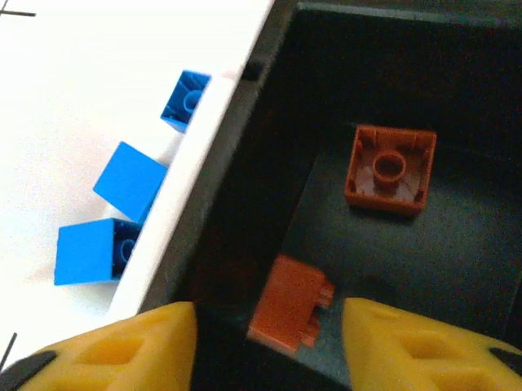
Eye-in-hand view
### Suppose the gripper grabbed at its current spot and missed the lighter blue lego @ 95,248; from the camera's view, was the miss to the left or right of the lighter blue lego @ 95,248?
right

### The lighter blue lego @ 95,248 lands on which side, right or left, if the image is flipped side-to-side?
right

